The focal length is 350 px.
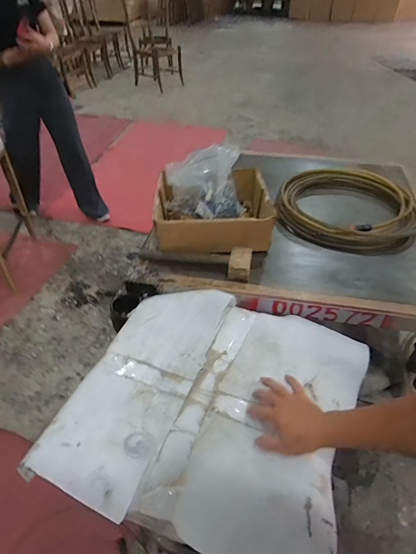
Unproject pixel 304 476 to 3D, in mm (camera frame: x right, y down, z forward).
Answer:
(160, 332, 579)

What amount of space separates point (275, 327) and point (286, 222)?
0.42 metres

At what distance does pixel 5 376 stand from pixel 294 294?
1.32m

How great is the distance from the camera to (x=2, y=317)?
1769 mm

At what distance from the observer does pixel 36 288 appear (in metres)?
1.97

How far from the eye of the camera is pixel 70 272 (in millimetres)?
2023

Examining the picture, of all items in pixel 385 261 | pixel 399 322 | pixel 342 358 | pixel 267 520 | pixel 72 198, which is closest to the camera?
pixel 267 520

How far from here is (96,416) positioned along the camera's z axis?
2.067 ft

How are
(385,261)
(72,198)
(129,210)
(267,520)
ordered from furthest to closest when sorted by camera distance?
(129,210) → (72,198) → (385,261) → (267,520)

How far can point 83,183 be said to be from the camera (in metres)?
2.33

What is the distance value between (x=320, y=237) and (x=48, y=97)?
1.72 metres

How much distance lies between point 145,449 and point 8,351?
130.4cm

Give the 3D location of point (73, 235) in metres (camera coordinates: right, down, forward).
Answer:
(-0.863, -0.267, 2.285)

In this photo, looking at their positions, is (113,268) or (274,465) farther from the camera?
(113,268)

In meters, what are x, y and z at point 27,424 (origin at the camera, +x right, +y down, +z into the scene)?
(-0.696, 0.572, 1.363)

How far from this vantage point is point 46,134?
2.11m

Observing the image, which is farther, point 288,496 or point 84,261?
point 84,261

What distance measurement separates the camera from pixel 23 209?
81.14 inches

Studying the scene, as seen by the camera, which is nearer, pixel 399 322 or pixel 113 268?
pixel 399 322

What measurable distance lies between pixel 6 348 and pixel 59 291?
395 mm

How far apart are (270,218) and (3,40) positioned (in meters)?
1.65

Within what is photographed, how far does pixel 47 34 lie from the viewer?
1.74 metres

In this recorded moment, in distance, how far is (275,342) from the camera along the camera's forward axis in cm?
75.1
